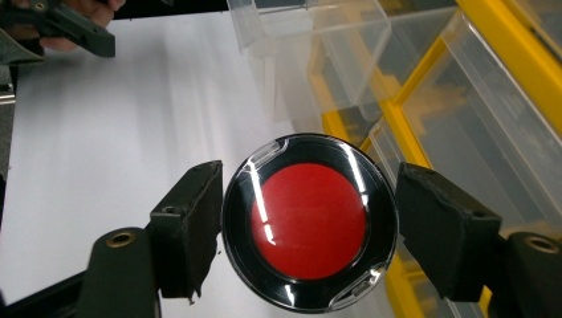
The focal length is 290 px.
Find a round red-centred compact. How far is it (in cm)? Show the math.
Location: (310, 219)
Edges: (223, 223), (396, 223)
Apparent size = 396 - 223 = 173 px
Physical size ≈ 5.0 cm
Distance = focal length × physical size / apparent size = 290 × 5.0 / 173 = 8.4 cm
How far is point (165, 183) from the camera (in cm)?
30.3
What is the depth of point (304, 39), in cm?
14.6
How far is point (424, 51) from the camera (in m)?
0.178
